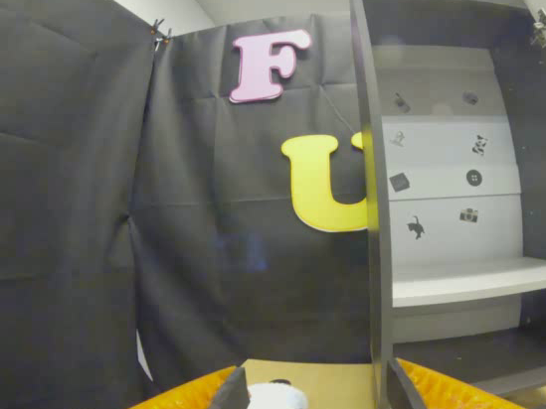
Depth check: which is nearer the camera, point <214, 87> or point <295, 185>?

point <295, 185>

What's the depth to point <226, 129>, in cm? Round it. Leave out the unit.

105

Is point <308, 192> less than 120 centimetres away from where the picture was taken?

Yes.

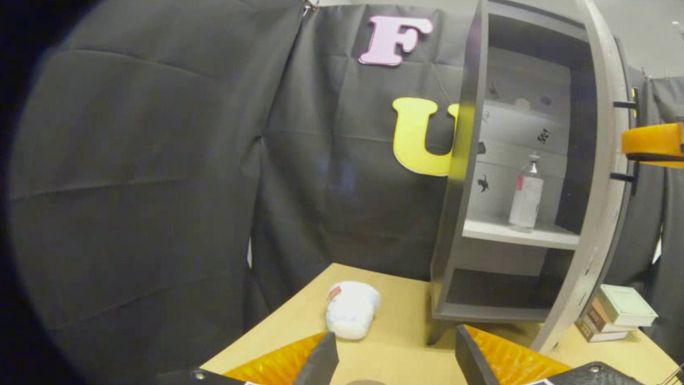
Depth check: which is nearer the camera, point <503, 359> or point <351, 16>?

point <503, 359>

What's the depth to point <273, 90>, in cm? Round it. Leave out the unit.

112

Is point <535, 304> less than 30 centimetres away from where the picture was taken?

No.

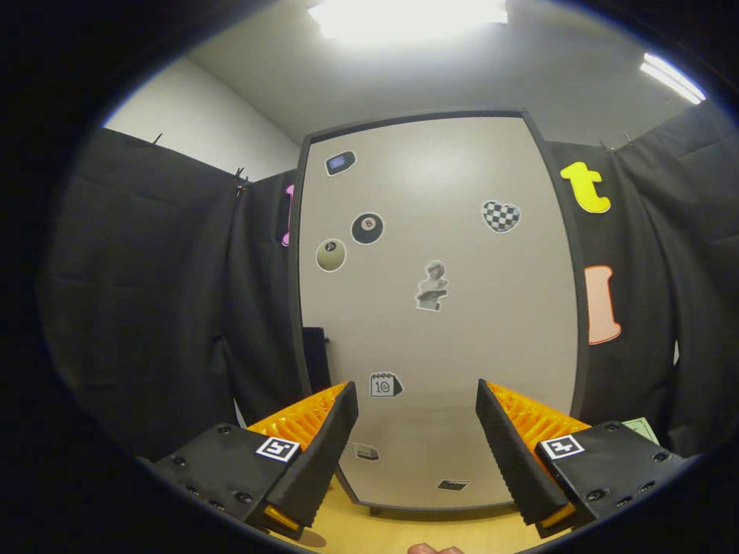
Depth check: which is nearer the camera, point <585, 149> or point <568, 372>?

point <568, 372>

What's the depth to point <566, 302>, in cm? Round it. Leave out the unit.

23

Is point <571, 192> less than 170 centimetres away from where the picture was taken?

Yes.

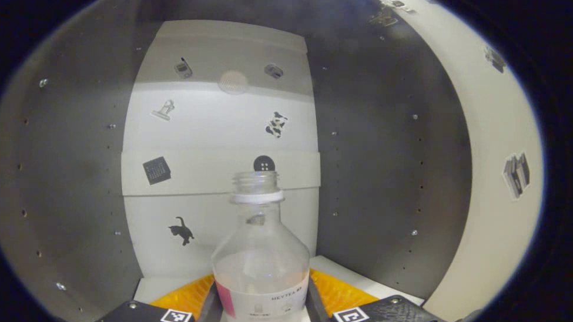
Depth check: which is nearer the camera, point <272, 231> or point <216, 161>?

point <272, 231>

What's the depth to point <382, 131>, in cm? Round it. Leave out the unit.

26

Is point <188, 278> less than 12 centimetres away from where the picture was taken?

No.

